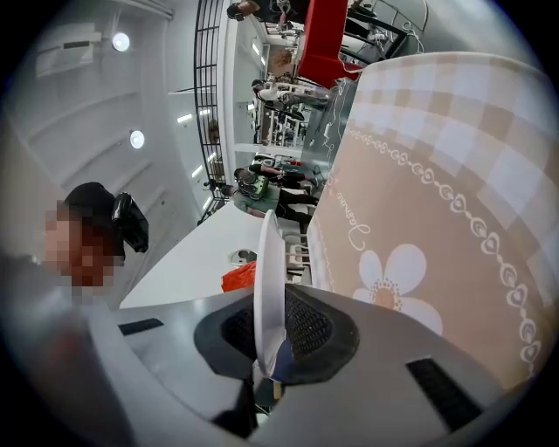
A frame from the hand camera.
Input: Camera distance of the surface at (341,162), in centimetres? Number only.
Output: 32.9
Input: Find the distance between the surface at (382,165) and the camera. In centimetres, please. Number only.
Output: 18.5
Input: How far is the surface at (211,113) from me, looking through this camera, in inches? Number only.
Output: 137.7
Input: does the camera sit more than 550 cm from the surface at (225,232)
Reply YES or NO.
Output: NO.
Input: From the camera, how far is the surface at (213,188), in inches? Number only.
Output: 214.5
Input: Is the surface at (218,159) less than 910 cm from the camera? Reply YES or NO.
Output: YES.
